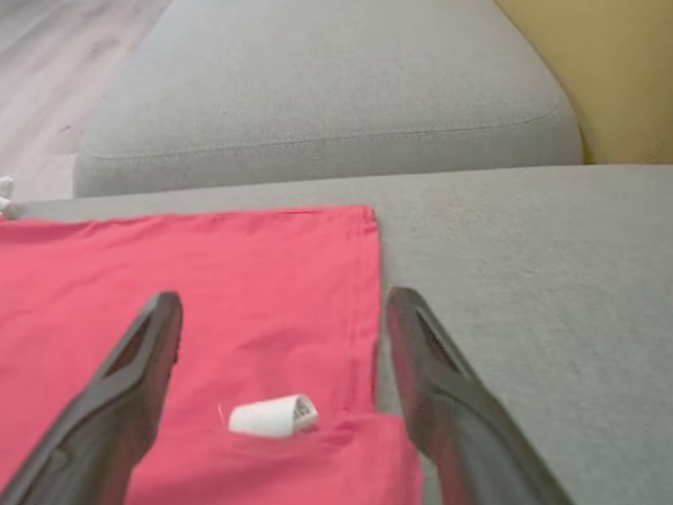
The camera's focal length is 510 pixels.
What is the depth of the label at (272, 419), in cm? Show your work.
True size ≈ 3.6 cm
Endpoints: (229, 428), (317, 411)
Size in the image = √((317 - 229)² + (428 - 411)²) = 90 px
Depth = focal length × true size / size in the image = 510 × 3.6 / 90 = 20.4 cm
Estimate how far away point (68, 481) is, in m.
0.064
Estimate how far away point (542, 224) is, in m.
0.318
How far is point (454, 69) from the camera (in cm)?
53.9
